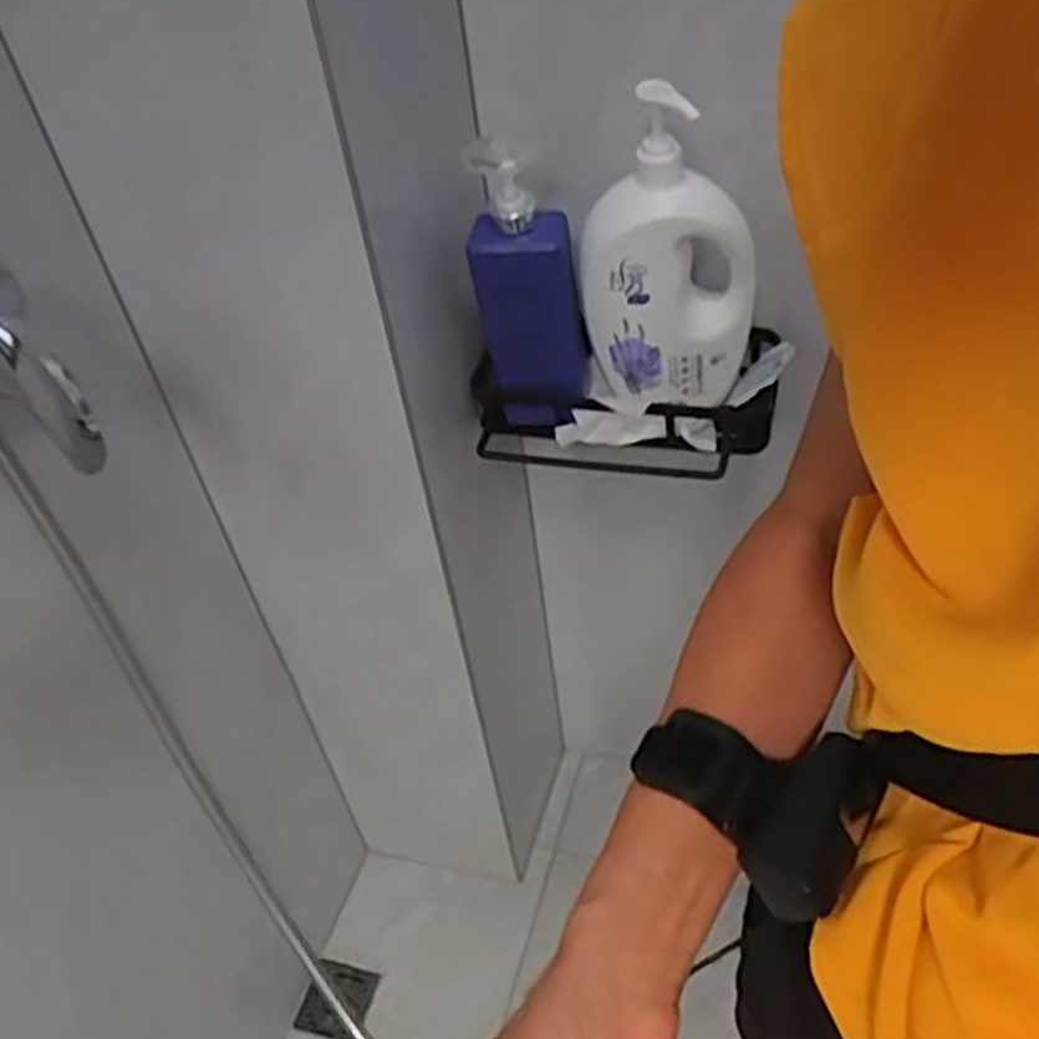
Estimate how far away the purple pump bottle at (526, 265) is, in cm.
82.8
